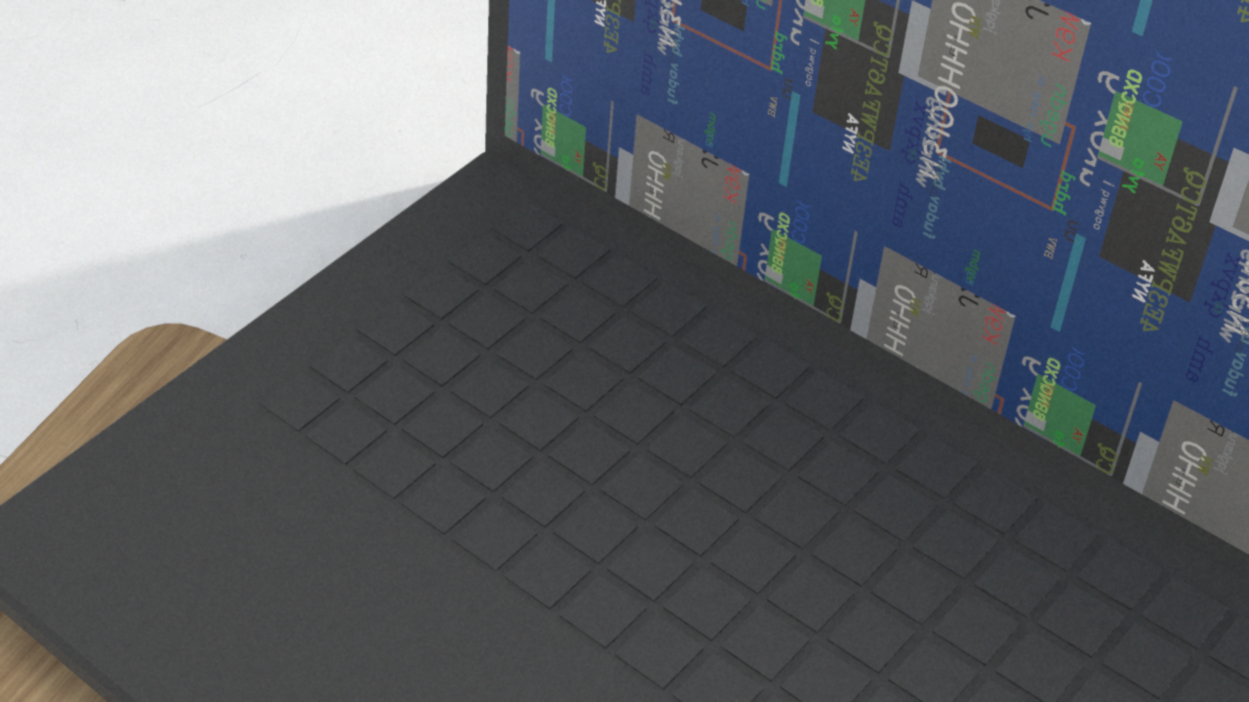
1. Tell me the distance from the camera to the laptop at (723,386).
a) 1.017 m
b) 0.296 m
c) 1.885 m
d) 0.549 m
d)
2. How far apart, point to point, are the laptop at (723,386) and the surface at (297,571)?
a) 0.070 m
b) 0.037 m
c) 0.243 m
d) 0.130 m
d)
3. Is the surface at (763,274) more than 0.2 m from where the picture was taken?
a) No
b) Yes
b)
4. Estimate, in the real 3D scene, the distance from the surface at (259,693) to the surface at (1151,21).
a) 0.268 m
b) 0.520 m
a)
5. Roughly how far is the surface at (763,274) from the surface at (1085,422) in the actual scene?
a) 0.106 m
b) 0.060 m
a)
